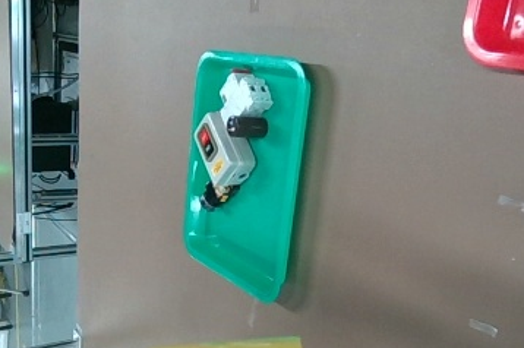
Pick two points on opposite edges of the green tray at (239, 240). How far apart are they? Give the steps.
Actual span ≈ 33.4 cm
Edge pixels: (228, 279), (257, 54)
Apparent span = sqrt((257 - 228)^2 + (279 - 54)^2) = 227 px
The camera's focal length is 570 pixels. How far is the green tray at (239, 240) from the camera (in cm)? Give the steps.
Distance from the camera = focal length * actual span / apparent span = 570 * 33.4 / 227 = 83.9 cm
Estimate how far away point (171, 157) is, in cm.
104.9
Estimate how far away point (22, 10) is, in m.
1.825
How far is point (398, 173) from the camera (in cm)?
63.4
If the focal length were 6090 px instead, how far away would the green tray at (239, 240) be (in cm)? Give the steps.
Distance from the camera = focal length * actual span / apparent span = 6090 * 33.4 / 227 = 896.1 cm
